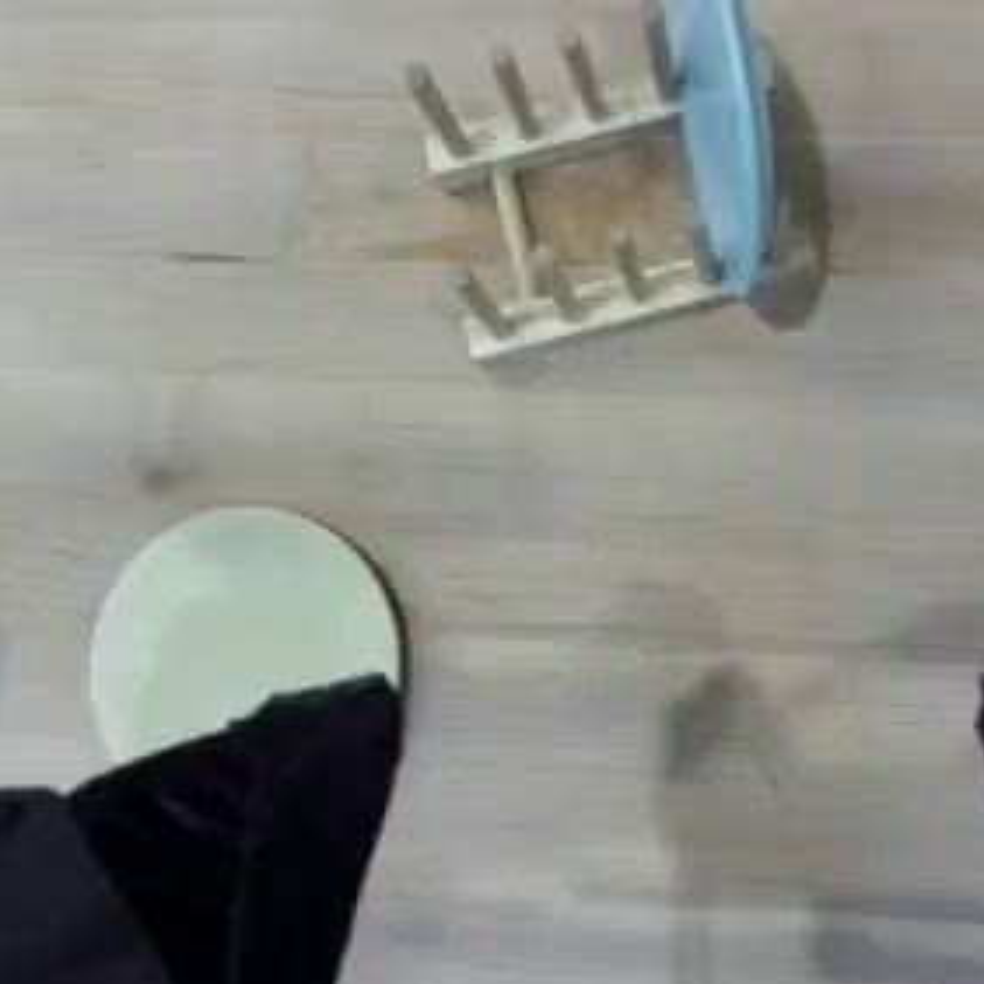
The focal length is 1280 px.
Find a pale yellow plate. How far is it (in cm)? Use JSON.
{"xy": [250, 607], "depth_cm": 46.8}
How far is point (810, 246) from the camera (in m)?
0.441
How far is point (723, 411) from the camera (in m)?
0.456
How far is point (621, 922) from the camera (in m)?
0.448
